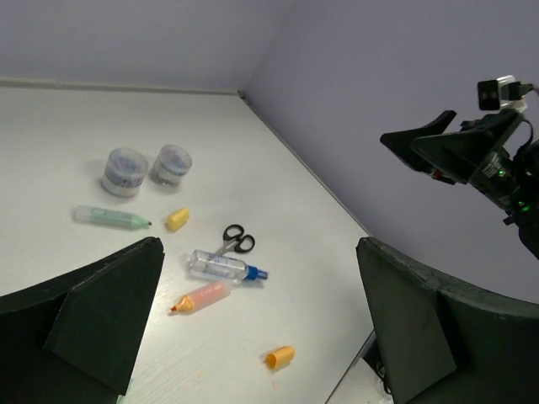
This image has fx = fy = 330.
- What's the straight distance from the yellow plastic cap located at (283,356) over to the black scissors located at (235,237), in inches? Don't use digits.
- Eight inches.
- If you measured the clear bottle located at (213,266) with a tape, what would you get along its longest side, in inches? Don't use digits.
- Five inches.
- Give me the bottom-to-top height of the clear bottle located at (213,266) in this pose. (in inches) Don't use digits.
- One inch.
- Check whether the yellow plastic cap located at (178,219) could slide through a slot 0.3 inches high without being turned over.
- No.
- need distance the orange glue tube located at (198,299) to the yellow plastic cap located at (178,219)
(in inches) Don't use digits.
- Five inches.
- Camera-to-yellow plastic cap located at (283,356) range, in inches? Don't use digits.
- Eighteen inches.
